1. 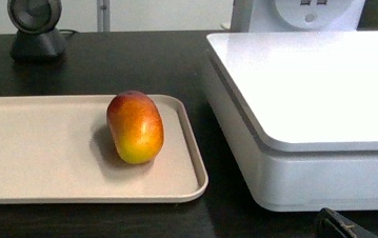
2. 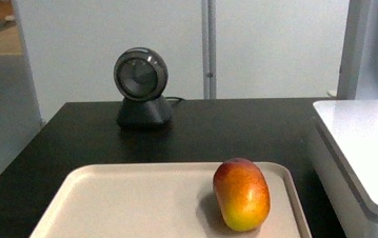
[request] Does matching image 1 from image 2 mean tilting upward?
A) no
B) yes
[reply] A
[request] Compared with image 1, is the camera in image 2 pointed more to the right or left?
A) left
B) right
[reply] A
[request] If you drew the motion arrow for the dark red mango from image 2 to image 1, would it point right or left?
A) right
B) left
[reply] B
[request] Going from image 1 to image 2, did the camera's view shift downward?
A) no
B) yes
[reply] A
